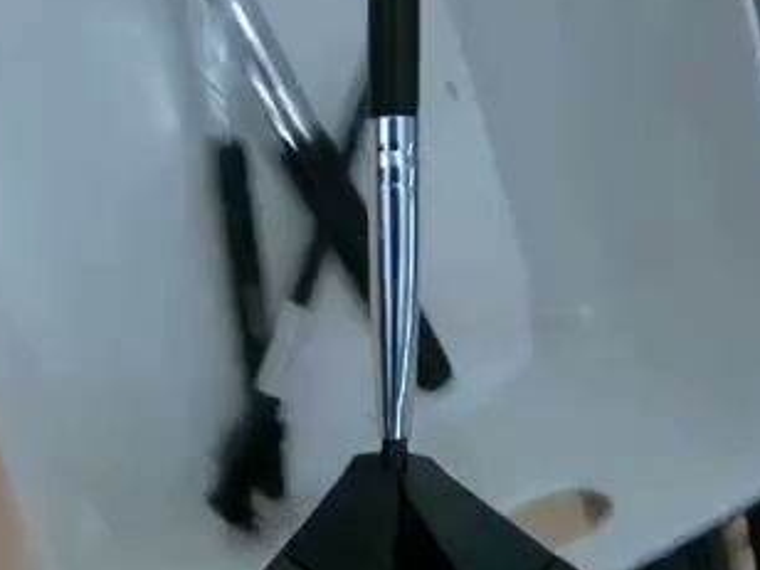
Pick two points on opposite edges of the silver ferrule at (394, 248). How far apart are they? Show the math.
Actual size ≈ 4.1 cm
Edges: (394, 117), (394, 440)
Size in pixels = 440 - 117 = 323 px
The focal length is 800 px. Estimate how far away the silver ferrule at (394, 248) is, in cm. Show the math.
Depth = focal length × actual size / size in pixels = 800 × 4.1 / 323 = 10.2 cm
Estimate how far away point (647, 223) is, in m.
0.161
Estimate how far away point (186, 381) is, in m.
0.187
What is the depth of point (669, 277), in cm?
15.9
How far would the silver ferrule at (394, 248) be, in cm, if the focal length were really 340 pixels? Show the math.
Depth = focal length × actual size / size in pixels = 340 × 4.1 / 323 = 4.3 cm
